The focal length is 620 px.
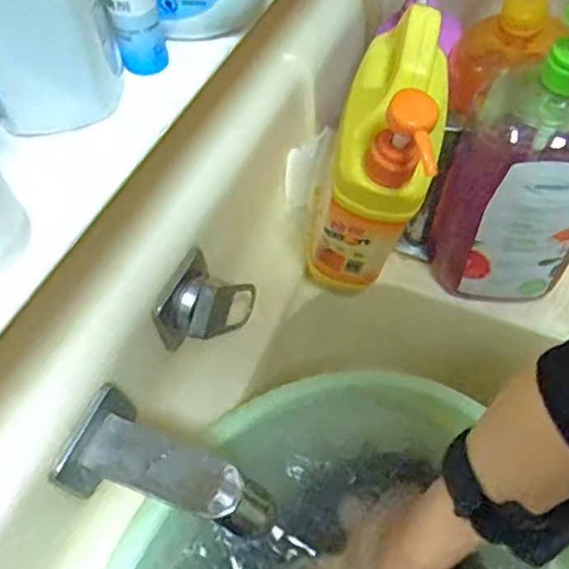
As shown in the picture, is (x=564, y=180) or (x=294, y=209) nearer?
(x=564, y=180)

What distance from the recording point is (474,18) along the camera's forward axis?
1.936 feet

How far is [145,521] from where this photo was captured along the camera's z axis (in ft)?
1.537

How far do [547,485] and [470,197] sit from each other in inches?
9.46

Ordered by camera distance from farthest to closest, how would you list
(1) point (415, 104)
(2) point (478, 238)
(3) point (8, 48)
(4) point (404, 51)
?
(2) point (478, 238), (4) point (404, 51), (1) point (415, 104), (3) point (8, 48)

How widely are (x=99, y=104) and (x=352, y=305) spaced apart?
1.197ft

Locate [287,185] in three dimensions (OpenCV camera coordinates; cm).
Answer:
(0.4, -9.6, 59.4)

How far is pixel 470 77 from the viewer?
0.497 meters

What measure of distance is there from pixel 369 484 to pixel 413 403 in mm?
71

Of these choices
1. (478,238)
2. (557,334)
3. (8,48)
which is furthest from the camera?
(557,334)

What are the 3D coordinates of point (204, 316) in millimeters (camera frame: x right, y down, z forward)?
(-54, 21, 450)

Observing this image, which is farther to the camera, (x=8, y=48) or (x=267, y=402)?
(x=267, y=402)

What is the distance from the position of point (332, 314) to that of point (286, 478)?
163 mm

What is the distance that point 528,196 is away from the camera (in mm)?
436

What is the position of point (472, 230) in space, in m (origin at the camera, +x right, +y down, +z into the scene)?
(0.163, -0.047, 0.518)

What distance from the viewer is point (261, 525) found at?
0.412 meters

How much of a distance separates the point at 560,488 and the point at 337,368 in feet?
0.946

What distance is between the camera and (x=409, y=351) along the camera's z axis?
59.6 centimetres

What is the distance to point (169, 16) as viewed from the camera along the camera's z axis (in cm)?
29.2

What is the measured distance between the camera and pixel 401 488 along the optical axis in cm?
49.0

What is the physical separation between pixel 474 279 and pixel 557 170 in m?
0.153

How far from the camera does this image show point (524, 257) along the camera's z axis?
0.502m
